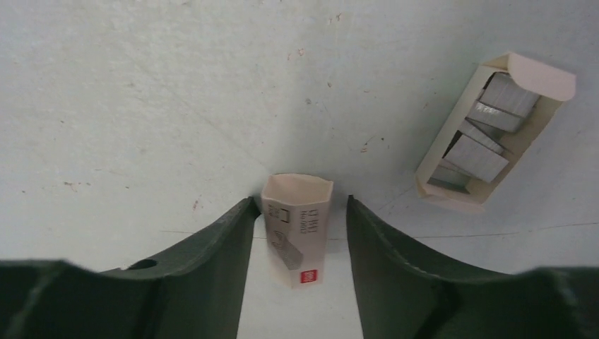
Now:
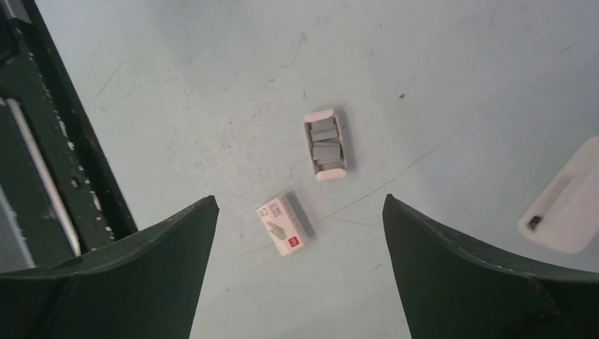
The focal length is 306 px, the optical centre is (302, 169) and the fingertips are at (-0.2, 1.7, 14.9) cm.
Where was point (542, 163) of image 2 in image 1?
out of view
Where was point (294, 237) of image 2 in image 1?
[314, 271]
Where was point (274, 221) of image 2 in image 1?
[294, 240]
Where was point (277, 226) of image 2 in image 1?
[295, 249]
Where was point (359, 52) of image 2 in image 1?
out of view
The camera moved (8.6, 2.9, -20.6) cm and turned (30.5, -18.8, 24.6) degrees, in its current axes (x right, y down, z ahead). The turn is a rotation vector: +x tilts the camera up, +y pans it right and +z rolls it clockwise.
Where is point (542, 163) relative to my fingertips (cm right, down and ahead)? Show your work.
In image 1: out of view, so can't triangulate
Estimated depth ~ 27.1 cm
Right of the camera ~ 21.7 cm
Down from the camera ~ -0.6 cm
From the fingertips = (right, down, depth) - fingertips = (21.7, -0.6, 27.1) - (-0.2, 1.7, 14.9) = (21.9, -2.3, 12.2) cm
Between the fingers? no
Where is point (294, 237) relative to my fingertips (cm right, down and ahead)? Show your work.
In image 1: (314, 271)
Lens distortion: small
Without the rotation = (314, 271) rotated by (-30.5, 18.8, -24.6) degrees = (568, 491)
Shift in x = 568 - 294 = 274 px
Pixels from centre = 568 - 302 = 266 px
Depth = (focal length * move right - pixels from centre * move ahead) / shift = (306 * 8.6 - 266 * (-20.6)) / 274 = (2631.6 - (-5479.6)) / 274 = 8111.2 / 274 = 29.6 cm
Right of the camera = (x - centre x) * depth / focal length = (294 - 302) * 29.6 / 306 = -0.8 cm
Down from the camera = (y - centre y) * depth / focal length = (237 - 169) * 29.6 / 306 = 6.6 cm
From the fingertips = (right, down, depth) - fingertips = (-0.8, 6.6, 29.6) - (-0.2, 1.7, 14.9) = (-0.6, 4.9, 14.7) cm
Between the fingers? no
